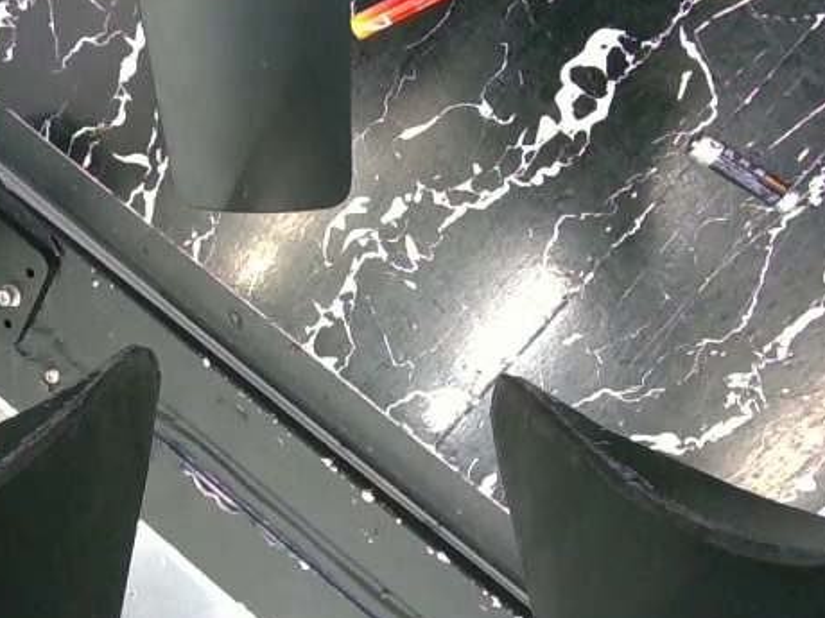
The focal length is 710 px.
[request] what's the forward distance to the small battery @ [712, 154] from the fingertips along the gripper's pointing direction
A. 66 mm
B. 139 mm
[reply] B
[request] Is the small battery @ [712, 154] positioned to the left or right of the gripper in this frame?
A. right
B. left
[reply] A
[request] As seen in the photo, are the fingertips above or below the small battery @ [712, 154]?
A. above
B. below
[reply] B
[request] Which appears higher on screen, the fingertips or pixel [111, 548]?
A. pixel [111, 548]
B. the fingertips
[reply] B
